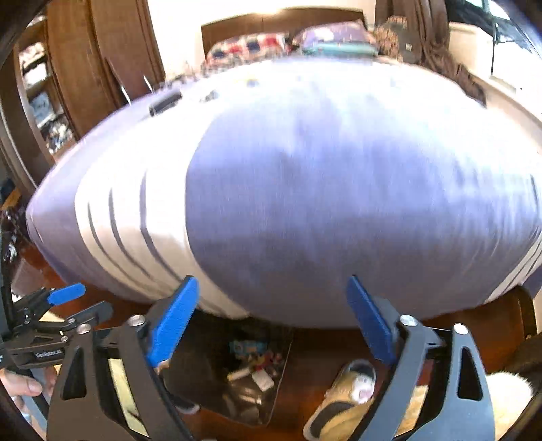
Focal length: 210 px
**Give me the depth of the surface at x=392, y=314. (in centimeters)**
Roughly 7.2 cm.

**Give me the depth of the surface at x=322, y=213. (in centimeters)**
Roughly 13.8 cm.

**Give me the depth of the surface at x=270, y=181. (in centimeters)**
Roughly 14.4 cm.

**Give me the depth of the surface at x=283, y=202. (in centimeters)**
Roughly 14.2 cm.

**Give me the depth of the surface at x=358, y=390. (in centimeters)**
Roughly 30.8 cm.

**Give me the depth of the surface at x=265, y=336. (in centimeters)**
Roughly 48.3 cm.

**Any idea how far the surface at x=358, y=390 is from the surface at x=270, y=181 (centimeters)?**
Roughly 45.6 cm.

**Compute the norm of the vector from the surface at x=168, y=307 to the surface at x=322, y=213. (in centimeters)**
Roughly 10.8 cm.

